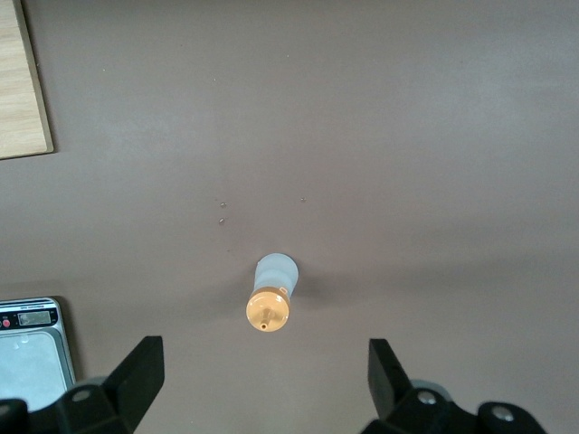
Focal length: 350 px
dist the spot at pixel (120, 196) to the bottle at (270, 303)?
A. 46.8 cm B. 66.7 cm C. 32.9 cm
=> C. 32.9 cm
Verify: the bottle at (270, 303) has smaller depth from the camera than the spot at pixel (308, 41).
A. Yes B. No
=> A. Yes
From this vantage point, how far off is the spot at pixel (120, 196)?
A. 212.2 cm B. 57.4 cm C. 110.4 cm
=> B. 57.4 cm
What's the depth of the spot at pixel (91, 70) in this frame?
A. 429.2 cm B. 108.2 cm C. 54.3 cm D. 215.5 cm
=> C. 54.3 cm
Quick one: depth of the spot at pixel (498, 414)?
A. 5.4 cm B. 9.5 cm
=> B. 9.5 cm
